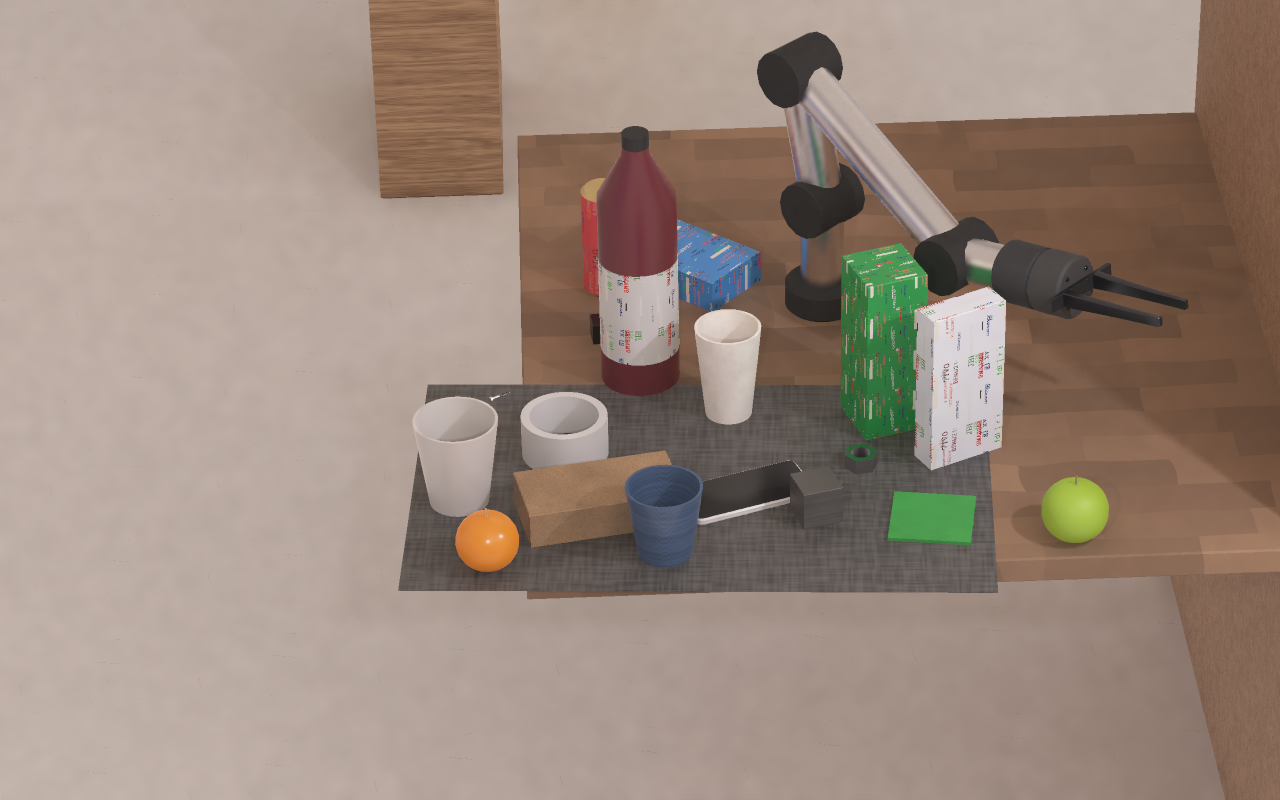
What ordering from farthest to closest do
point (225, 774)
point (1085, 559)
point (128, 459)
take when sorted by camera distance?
1. point (128, 459)
2. point (225, 774)
3. point (1085, 559)

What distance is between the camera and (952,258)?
4530 mm

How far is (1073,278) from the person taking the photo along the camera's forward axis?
4.467m

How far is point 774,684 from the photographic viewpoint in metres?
5.364

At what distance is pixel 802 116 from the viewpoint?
4675mm

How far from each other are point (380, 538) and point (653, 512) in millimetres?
1382

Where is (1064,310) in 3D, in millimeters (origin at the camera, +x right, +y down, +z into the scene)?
(454, -96, 4468)

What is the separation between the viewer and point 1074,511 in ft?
14.304

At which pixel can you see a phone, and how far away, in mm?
[746,492], 4478 mm

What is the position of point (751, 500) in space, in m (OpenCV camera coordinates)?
(0.119, 0.107, 4.465)

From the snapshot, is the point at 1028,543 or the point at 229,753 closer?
the point at 1028,543

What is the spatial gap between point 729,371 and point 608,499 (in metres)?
0.239

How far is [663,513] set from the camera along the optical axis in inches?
170.36

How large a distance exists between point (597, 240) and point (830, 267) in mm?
270

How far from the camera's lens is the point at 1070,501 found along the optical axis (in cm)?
436.2

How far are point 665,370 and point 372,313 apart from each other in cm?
155.9

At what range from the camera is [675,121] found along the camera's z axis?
21.726 feet

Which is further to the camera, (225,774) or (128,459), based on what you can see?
(128,459)
